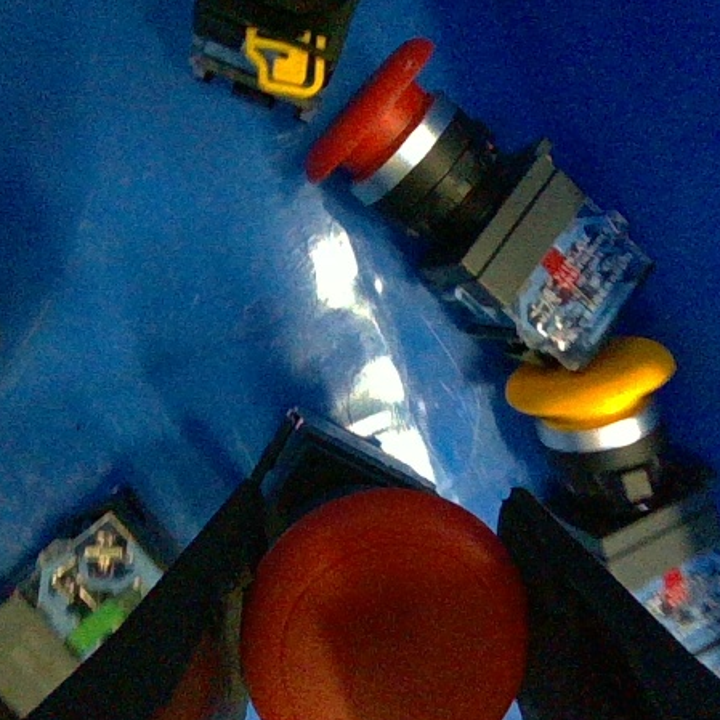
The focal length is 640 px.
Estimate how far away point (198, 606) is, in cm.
7.2
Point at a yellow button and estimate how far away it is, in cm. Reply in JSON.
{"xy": [590, 377], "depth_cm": 14.0}
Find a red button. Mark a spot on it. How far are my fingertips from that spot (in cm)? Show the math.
Where the fingertips would meet: pixel (378, 500), depth ≈ 10.2 cm
Red button: pixel (382, 618), depth ≈ 7.5 cm
Ahead = object depth - fingertip depth = 7.5 - 10.2 = -2.7 cm
Right of the fingertips ≈ -0.2 cm
Down from the fingertips ≈ 0.8 cm
Distance = √(ahead² + right² + down²) = √((-2.7)² + (-0.2)² + 0.8²) = 2.8 cm
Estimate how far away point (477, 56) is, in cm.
15.6
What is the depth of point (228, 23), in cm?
11.6
